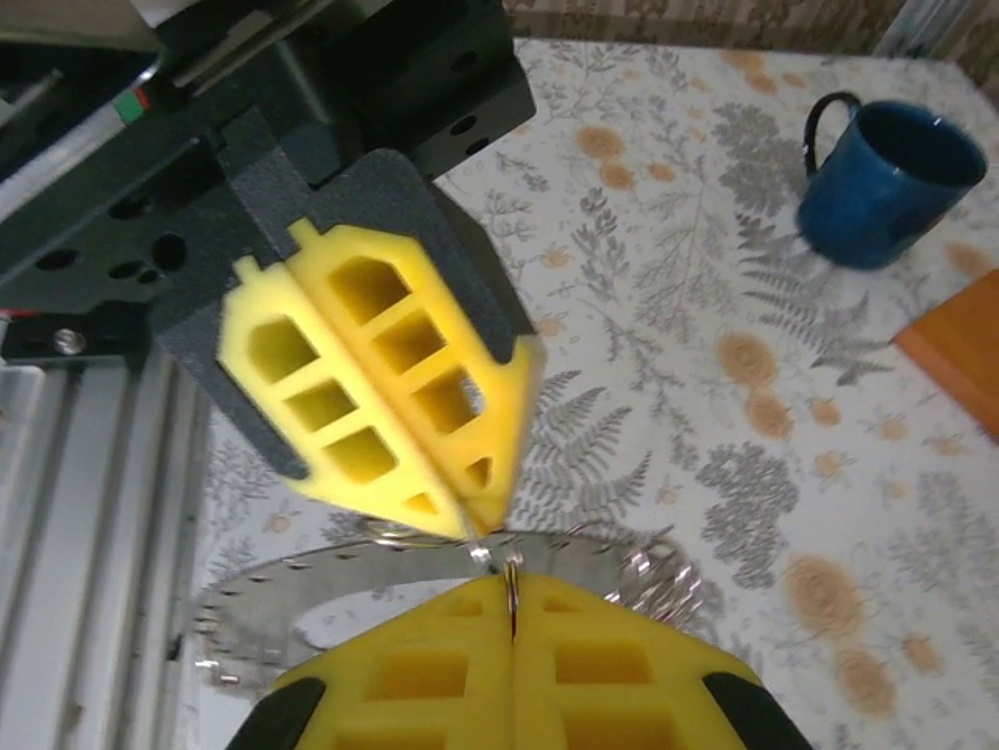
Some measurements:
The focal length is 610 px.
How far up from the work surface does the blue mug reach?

8.6 cm.

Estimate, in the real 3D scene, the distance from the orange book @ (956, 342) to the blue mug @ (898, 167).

13.9 cm.

